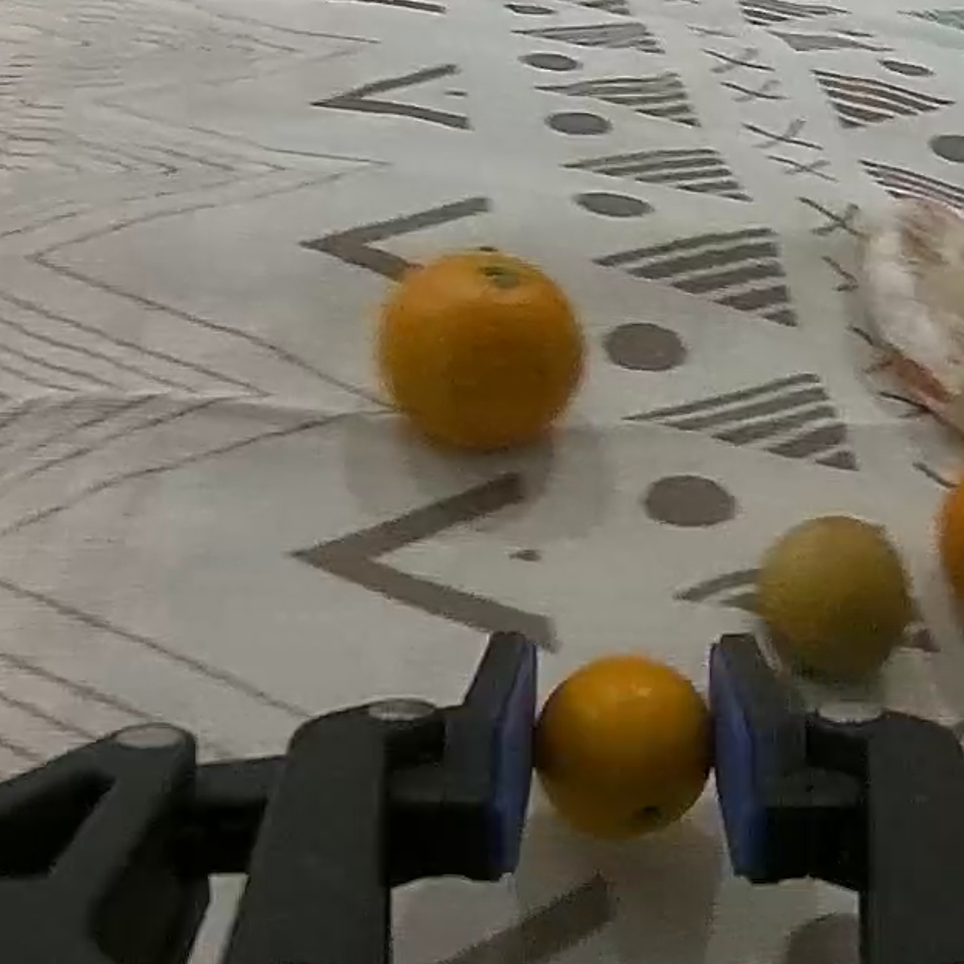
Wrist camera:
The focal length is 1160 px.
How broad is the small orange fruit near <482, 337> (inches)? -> 1.5
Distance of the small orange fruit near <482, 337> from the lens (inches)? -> 8.2
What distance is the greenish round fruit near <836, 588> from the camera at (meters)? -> 0.188
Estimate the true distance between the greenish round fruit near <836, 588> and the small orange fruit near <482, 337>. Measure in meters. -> 0.077
